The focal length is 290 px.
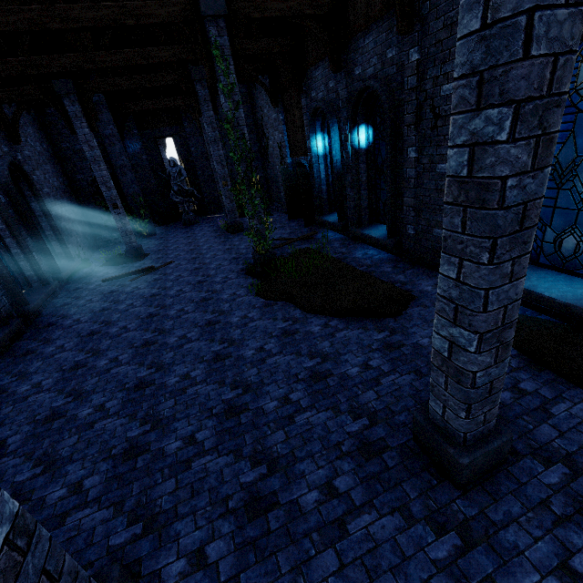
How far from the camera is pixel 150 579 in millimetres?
2879

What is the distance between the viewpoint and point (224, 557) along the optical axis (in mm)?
2947

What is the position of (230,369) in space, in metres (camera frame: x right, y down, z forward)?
(-1.15, 1.48, 5.53)

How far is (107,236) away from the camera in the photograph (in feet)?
56.5

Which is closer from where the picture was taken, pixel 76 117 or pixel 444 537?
pixel 444 537

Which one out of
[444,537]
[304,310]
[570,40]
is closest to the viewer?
[570,40]

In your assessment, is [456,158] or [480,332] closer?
[456,158]

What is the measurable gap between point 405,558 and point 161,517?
2.65 m

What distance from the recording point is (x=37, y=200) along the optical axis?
1152 cm

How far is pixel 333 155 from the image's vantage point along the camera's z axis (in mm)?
10258

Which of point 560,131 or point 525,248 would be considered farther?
point 560,131

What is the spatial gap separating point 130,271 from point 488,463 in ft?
42.5

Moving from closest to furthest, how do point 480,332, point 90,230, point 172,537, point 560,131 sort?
point 480,332 → point 172,537 → point 560,131 → point 90,230

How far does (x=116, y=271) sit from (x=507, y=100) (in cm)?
1398

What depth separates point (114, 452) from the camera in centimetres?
429

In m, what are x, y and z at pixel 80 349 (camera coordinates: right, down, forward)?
(-5.14, 1.41, 7.11)

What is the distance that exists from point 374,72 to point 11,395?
36.8 ft

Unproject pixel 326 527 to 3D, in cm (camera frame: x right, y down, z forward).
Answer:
(36, 246, 303)

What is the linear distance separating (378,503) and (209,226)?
56.0 ft

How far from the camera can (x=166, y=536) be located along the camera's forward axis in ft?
10.5

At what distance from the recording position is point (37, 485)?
4.01m

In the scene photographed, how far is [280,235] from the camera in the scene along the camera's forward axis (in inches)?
527

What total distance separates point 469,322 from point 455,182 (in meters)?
1.13
